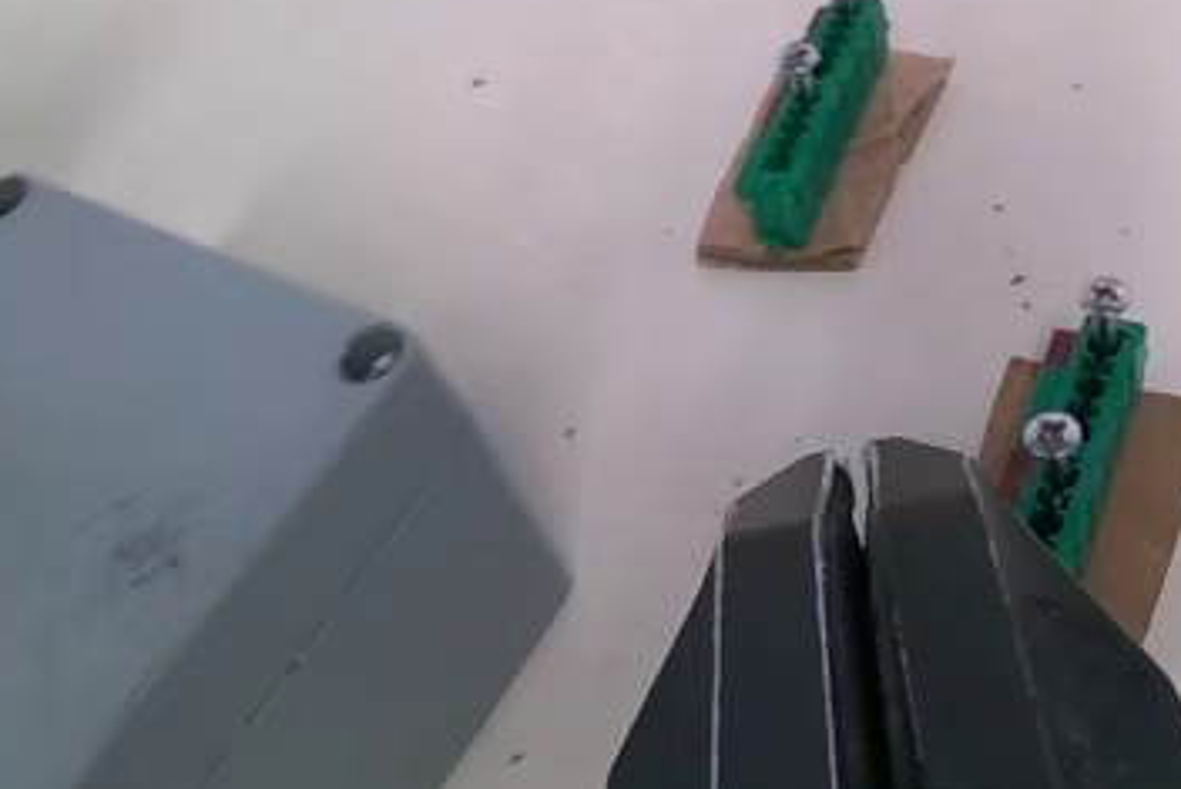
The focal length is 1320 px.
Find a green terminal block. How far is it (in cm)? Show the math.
Position in the image: (803, 146)
Opposite edges: (778, 100), (855, 134)
Apparent span = √((855 - 778)² + (134 - 100)²) = 84 px
Actual span ≈ 1.3 cm
Depth = focal length · actual span / apparent span = 1320 · 1.3 / 84 = 20.4 cm
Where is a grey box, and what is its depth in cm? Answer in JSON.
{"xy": [122, 589], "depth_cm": 12.2}
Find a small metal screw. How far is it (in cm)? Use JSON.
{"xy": [370, 357], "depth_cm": 13.7}
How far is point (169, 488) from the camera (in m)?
0.127
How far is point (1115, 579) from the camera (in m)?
0.157
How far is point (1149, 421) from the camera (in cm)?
17.1
